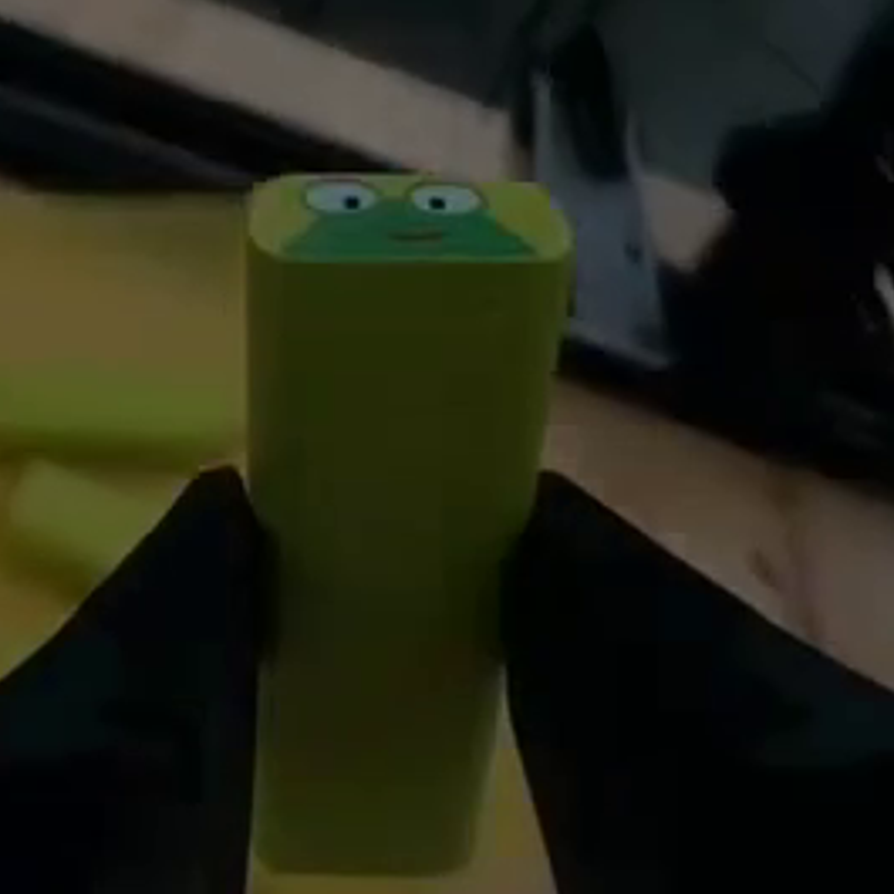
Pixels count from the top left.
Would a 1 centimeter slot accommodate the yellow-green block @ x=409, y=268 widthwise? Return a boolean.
false

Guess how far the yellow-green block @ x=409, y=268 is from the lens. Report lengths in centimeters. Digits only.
8.2

